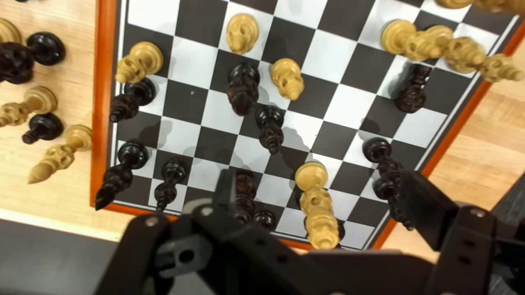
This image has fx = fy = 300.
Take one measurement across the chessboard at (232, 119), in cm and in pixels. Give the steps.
Physical size ≈ 37.9 cm
Endpoints: (93, 116), (460, 126)
Size in pixels = √((460 − 93)² + (126 − 116)²) = 367 px
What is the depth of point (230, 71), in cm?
27.8
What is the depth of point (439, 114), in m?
0.304
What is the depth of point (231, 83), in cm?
23.8
